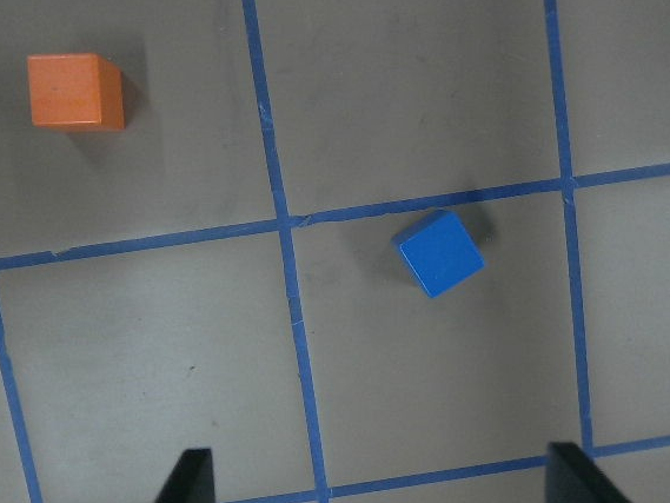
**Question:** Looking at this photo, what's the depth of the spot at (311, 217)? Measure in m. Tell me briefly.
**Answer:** The spot at (311, 217) lies at roughly 0.451 m from the camera.

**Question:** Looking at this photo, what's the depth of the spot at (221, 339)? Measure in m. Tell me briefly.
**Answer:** The spot at (221, 339) lies at roughly 0.459 m from the camera.

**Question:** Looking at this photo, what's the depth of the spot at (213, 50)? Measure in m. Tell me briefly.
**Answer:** The spot at (213, 50) lies at roughly 0.435 m from the camera.

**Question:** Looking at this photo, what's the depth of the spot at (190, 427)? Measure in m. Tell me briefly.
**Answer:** The spot at (190, 427) lies at roughly 0.466 m from the camera.

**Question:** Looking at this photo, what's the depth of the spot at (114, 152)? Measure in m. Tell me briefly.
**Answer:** The spot at (114, 152) lies at roughly 0.440 m from the camera.

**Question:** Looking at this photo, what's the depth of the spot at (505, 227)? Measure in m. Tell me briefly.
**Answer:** The spot at (505, 227) lies at roughly 0.458 m from the camera.

